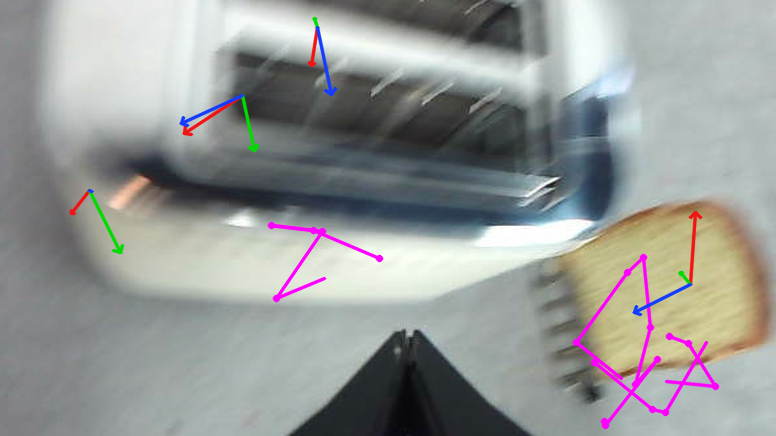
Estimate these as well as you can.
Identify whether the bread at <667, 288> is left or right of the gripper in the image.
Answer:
right
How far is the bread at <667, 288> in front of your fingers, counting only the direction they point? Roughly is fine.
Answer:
25 cm
